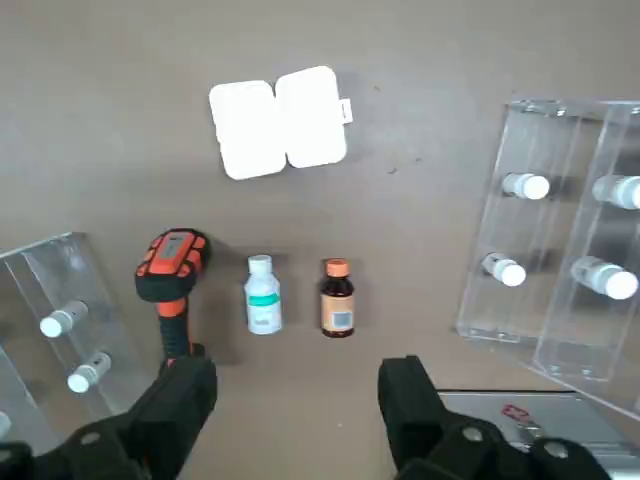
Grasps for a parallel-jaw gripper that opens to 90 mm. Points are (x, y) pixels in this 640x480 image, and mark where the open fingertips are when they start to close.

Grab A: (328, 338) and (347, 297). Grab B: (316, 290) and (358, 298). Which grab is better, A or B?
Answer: B

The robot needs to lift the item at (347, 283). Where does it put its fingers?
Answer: [[313, 294], [360, 294]]

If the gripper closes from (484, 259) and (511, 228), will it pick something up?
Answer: No

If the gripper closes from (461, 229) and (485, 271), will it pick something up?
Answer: No

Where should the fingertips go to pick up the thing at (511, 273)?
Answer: [[490, 284], [515, 253]]

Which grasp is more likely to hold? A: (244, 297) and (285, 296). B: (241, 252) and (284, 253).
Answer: A

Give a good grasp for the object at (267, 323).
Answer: [[240, 290], [288, 289]]

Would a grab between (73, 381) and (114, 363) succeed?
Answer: Yes

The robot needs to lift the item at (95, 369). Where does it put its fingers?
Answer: [[78, 357], [107, 382]]

